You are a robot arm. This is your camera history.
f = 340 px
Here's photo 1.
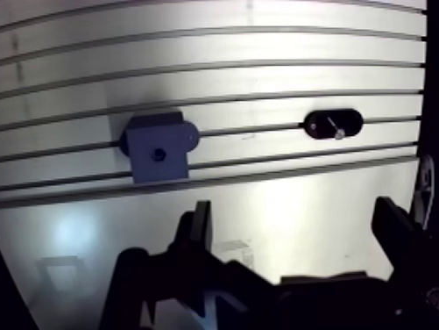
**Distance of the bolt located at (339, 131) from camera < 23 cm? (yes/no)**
No.

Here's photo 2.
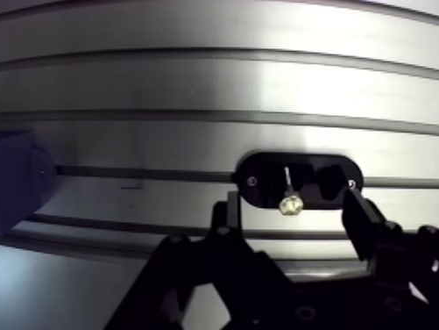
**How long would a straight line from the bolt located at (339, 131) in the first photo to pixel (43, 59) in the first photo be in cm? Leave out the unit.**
44.7

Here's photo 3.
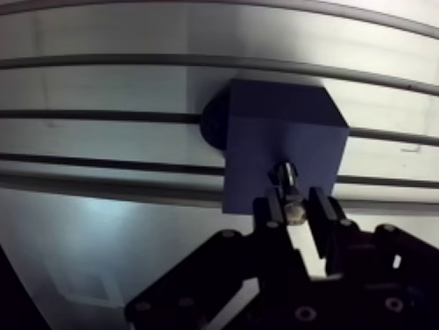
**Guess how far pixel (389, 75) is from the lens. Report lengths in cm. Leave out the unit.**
23.9

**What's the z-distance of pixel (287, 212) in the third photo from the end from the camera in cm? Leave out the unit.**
55.8

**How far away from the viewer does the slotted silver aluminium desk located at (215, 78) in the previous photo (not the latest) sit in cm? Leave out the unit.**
25.7

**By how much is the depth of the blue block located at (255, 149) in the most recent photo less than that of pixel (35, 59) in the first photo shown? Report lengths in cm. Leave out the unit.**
21.1

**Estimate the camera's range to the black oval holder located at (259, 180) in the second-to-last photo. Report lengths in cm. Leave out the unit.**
26.2

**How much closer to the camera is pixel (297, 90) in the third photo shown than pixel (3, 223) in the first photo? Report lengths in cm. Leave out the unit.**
24.7

